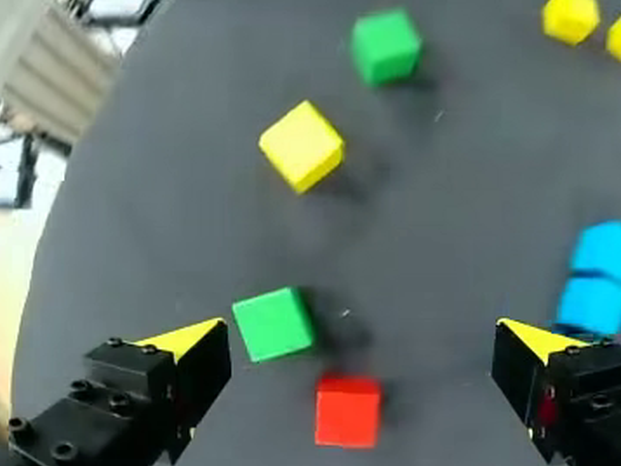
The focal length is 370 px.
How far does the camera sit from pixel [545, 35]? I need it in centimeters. 20.2 cm
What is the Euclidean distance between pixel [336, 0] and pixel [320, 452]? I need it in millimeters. 291 mm
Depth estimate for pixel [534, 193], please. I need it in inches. 7.6 in
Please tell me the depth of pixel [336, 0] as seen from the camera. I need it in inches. 8.6 in
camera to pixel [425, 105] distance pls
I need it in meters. 0.204 m
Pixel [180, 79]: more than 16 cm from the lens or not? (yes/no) Yes
